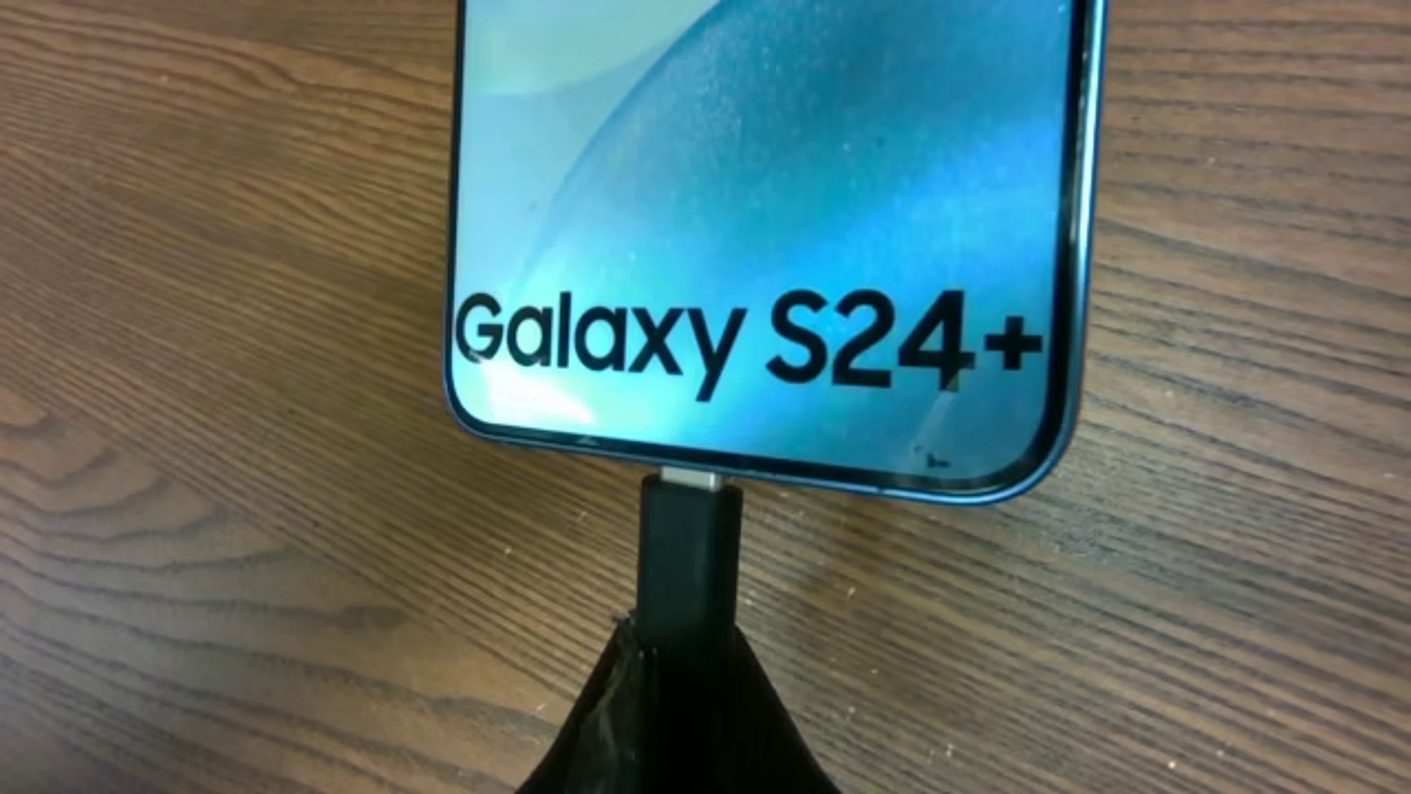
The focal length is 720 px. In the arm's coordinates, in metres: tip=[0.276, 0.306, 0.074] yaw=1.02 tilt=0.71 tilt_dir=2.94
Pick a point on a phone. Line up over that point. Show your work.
Phone: pixel (772, 179)
Where the gripper would land: (798, 613)
Error right in the image ≈ 0.018 m, after correcting for the viewing angle (in raw pixels, the point is left of the landing spot)
Error up in the image ≈ 0.050 m
Image right, in the arm's axes = (cos(yaw), sin(yaw)) = (cos(1.02), sin(1.02)) = (0.523, 0.852)
Image up, in the arm's axes = (-sin(yaw), cos(yaw)) = (-0.852, 0.523)
Move = error right × image right + error up × image up = 0.018 × (0.523, 0.852) + 0.050 × (-0.852, 0.523) = (-0.033, 0.041) m
Goal = tip + move = (0.276, 0.306) + (-0.033, 0.041) = (0.243, 0.347) m
Distance to move = √((-0.033)² + 0.041²) = 0.053 m
Already lined up (within 0.02 m)? 0.053 ≥ 0.02, so no
